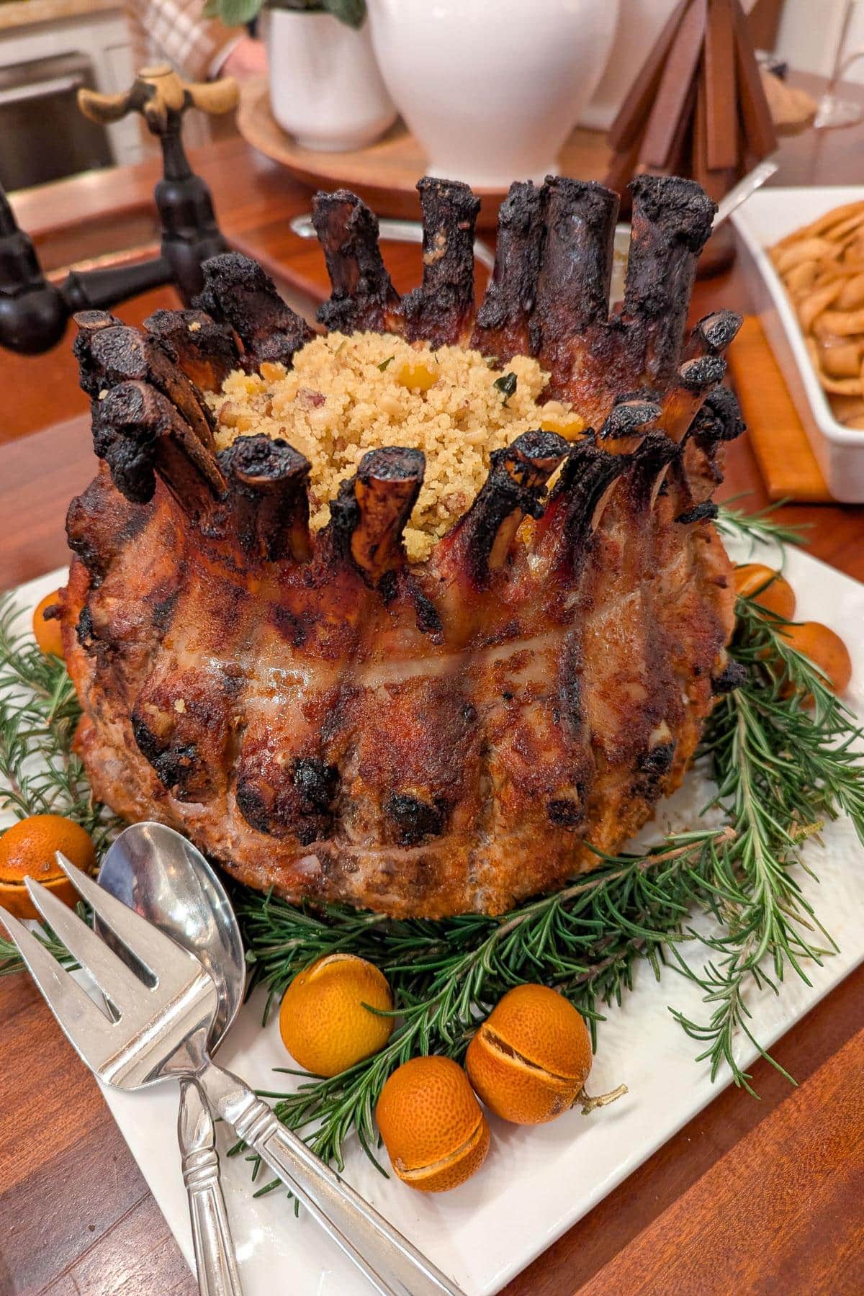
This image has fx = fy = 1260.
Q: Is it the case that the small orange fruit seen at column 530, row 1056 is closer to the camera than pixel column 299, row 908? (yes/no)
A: yes
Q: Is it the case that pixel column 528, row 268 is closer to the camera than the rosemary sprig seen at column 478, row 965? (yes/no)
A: no
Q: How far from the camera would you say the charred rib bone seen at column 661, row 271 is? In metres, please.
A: 0.451m
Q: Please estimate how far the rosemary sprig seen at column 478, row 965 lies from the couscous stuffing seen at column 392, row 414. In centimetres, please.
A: 18.9cm
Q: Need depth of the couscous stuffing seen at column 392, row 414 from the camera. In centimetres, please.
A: 43.5cm
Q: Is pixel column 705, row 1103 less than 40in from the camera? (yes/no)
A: yes
